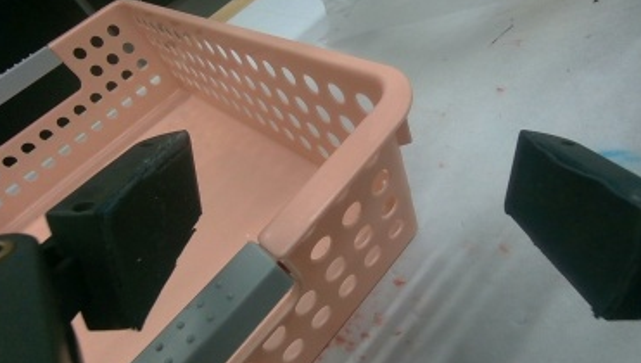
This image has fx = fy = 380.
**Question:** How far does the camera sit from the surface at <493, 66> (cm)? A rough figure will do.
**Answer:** Close to 22 centimetres.

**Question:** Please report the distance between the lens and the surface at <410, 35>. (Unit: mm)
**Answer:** Around 270 millimetres.

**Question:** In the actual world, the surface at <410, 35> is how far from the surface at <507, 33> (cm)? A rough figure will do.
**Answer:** It's about 7 centimetres.

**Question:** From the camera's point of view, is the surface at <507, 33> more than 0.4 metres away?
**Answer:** nope

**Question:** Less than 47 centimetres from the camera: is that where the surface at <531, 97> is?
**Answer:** yep

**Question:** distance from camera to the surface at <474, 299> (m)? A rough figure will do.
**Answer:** Estimated at 0.14 metres.

